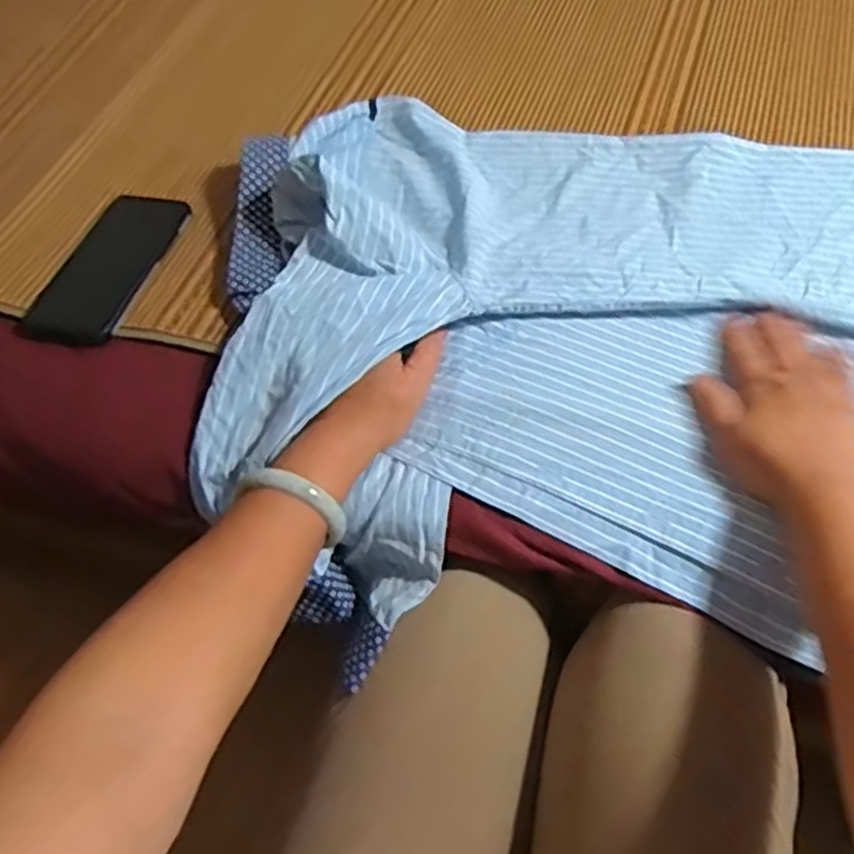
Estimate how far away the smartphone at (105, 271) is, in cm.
64.8
